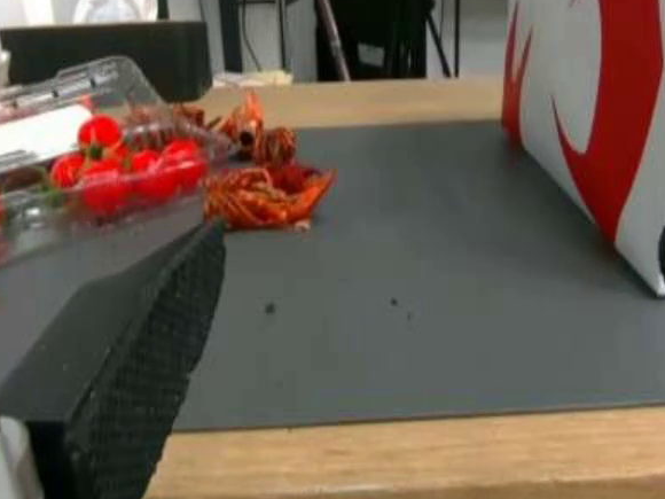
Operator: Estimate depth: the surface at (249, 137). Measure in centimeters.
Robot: 50
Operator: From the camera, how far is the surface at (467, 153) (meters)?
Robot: 0.49
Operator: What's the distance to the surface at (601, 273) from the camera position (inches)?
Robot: 11
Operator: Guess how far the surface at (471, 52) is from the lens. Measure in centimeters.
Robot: 280
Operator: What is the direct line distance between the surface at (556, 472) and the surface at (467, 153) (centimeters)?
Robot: 33
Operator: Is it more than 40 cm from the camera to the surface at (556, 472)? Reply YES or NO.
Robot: NO
